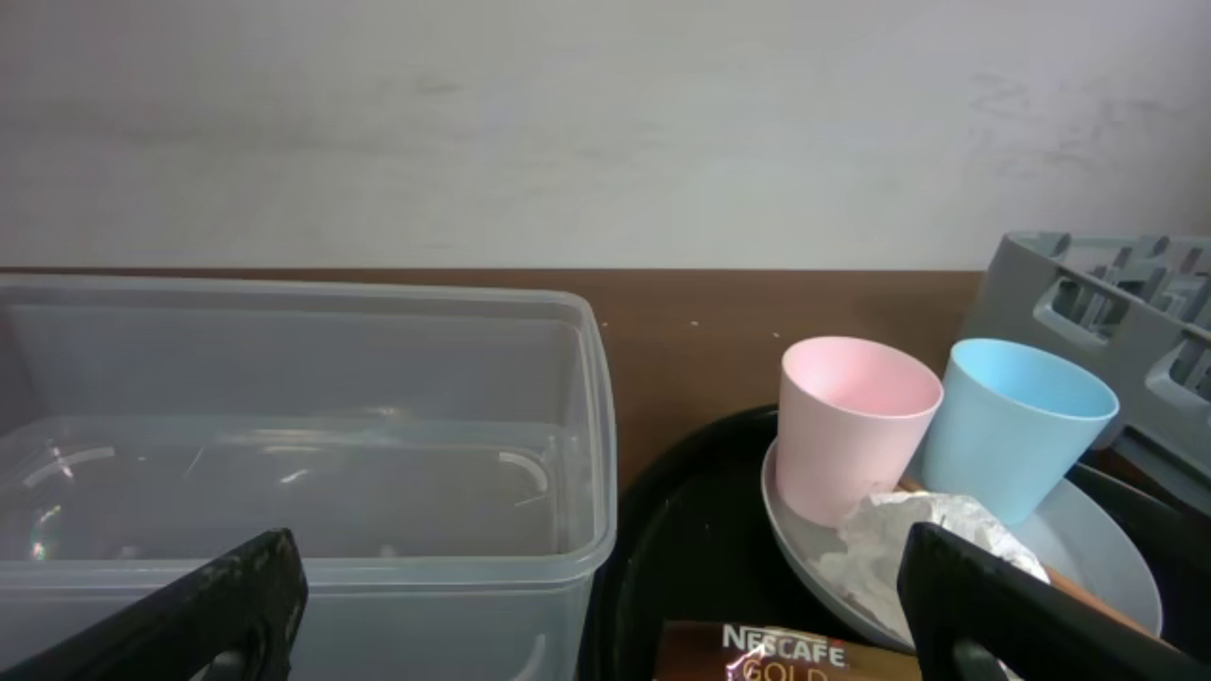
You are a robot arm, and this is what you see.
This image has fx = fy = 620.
### Give the true size of the pink cup along its longest axis.
A) 31.6 cm
B) 10.2 cm
C) 5.8 cm
D) 17.9 cm
B

### What's the pink cup's width?
A) 6.8 cm
B) 12.1 cm
A

### What's the straight distance from the pink cup seen at column 835, row 415 over to the pale plate seen at column 1070, row 532?
A) 24.1 cm
B) 34.9 cm
C) 16.6 cm
D) 50.6 cm
C

